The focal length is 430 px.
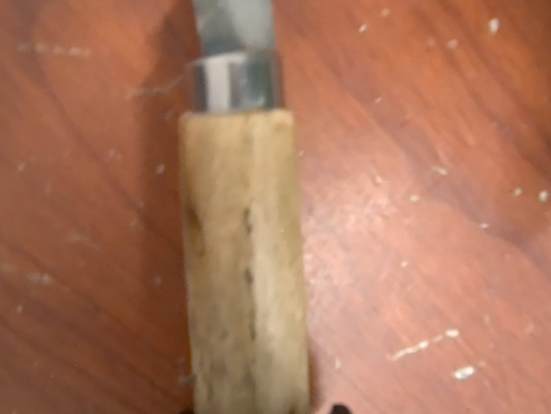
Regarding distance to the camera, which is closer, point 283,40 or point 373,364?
point 283,40

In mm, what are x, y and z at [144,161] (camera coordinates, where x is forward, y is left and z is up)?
(85, 26, 9)

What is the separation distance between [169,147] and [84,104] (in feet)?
0.057

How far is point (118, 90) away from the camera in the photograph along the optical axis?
0.264ft

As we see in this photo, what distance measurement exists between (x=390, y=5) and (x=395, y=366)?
0.080 m

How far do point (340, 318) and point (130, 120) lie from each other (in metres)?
0.063

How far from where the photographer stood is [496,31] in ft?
0.316

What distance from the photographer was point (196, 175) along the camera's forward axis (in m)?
0.075

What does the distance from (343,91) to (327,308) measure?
0.046 meters

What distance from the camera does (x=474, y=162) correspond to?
0.338 feet

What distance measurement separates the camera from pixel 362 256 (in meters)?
0.101

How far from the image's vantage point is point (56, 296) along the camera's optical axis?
8.7cm

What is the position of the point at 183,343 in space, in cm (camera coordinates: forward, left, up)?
(9.6, 2.0, -2.8)

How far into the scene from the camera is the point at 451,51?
95mm

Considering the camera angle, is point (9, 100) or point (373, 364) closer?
point (9, 100)

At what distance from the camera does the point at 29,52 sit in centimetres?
7.6

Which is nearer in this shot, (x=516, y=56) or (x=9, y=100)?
(x=9, y=100)

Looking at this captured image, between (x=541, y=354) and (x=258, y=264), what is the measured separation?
0.304ft

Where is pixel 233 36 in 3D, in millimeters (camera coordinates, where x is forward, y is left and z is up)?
(78, 8, 30)

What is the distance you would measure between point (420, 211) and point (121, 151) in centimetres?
6.8

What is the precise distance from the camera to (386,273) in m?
0.104
